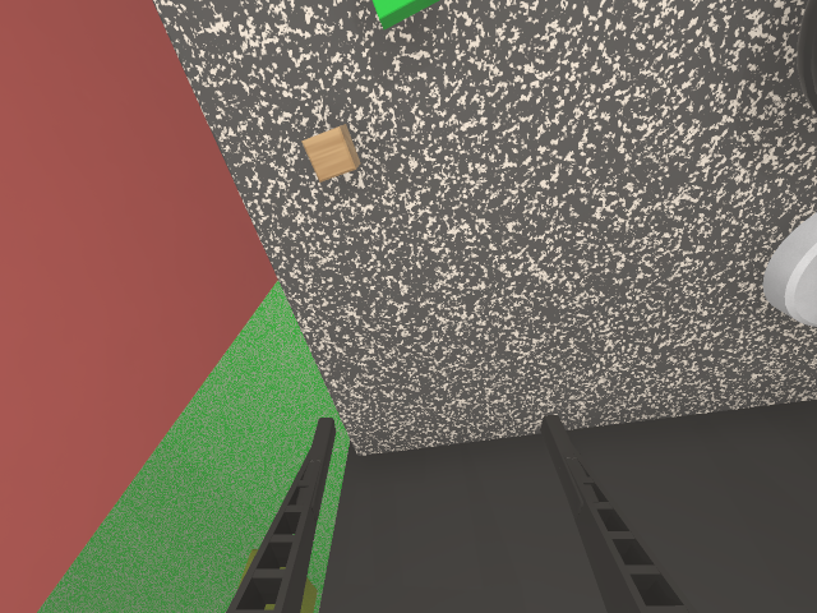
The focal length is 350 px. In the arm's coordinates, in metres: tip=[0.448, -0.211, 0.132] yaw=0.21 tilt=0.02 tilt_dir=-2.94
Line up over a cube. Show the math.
Cube: at (332, 153)
Going straight down, the gripper lands at: (426, 266)
Offset right in the image ≈ -0.051 m
Offset up in the image ≈ 0.075 m
Image right, in the arm's axes = (cos(yaw), sin(yaw)) = (cos(0.21), sin(0.21)) = (0.978, 0.208)
Image up, in the arm's axes = (-sin(yaw), cos(yaw)) = (-0.208, 0.978)
Move = offset right × image right + offset up × image up = -0.051 × (0.978, 0.208) + 0.075 × (-0.208, 0.978) = (-0.065, 0.063) m
New position = tip + move = (0.448, -0.211) + (-0.065, 0.063) = (0.383, -0.148) m
Length of the move = √((-0.065)² + 0.063²) = 0.091 m
Lined up to begin with (within 0.02 m)? 0.091 ≥ 0.02, so no
